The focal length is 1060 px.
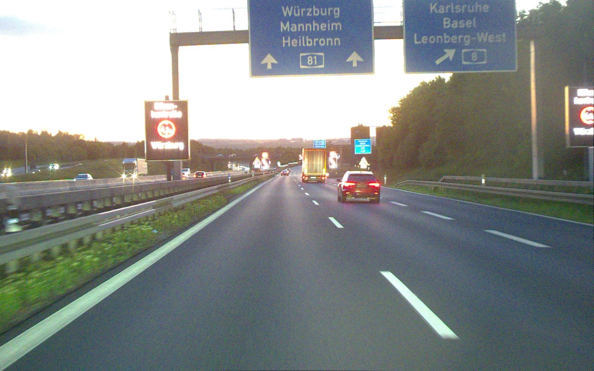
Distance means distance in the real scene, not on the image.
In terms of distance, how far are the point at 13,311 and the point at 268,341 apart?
311 cm

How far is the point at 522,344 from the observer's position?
374 inches

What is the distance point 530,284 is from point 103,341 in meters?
6.89

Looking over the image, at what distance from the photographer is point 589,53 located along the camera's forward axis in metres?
46.8

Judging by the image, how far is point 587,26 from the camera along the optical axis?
52426 mm

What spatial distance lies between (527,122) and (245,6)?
24.0 metres

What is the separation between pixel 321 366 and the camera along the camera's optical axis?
8.30 metres

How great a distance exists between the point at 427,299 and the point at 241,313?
2491 mm

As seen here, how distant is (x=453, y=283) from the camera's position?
46.9ft

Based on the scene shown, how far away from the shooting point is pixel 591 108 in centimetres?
4282

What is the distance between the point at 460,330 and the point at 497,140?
6841 centimetres

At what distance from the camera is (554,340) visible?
380 inches

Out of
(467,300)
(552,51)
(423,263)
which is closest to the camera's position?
(467,300)

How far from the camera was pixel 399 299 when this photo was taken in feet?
40.9

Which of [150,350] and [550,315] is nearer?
[150,350]

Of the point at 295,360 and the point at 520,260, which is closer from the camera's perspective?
the point at 295,360

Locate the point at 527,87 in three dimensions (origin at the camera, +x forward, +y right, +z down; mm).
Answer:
(65568, 14375, -5784)

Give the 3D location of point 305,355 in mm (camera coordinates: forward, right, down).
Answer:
(8727, 83, 1422)

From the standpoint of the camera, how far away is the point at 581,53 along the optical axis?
49.0 meters

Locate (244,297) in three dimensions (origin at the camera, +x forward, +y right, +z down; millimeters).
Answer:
(12672, -598, 1375)

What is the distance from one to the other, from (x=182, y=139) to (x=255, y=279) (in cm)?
2852

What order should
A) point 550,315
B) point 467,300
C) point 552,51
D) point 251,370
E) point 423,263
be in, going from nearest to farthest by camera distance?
point 251,370 < point 550,315 < point 467,300 < point 423,263 < point 552,51

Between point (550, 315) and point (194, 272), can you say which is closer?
point (550, 315)
